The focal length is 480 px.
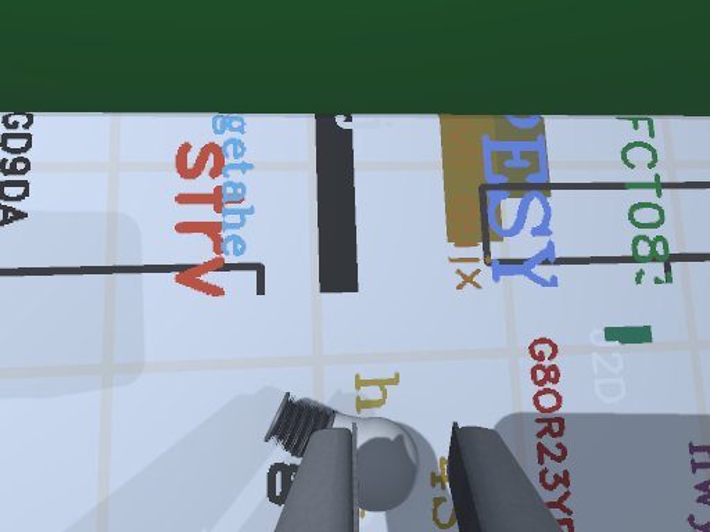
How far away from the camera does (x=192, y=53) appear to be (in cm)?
32.6

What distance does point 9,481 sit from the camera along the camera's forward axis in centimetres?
10.9

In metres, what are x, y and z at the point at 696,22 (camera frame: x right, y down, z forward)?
(0.221, -0.158, 0.313)

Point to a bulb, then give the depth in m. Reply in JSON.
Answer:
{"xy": [377, 450], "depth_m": 0.099}

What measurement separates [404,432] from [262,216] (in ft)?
0.203

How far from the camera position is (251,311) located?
0.390 ft

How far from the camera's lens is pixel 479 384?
0.398 feet

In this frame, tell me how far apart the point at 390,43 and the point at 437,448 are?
0.926 ft

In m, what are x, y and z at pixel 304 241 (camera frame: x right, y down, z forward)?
(-0.013, -0.006, 0.122)

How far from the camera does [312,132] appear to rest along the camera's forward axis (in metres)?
0.126

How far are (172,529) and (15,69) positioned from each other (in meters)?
0.360

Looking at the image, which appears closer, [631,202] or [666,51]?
[631,202]

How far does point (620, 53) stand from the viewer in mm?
345

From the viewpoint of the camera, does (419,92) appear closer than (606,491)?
No

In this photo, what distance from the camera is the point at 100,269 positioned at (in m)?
0.117

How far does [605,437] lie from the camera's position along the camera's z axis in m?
0.122

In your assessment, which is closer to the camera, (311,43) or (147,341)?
(147,341)

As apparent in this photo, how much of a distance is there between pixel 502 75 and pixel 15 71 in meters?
0.354
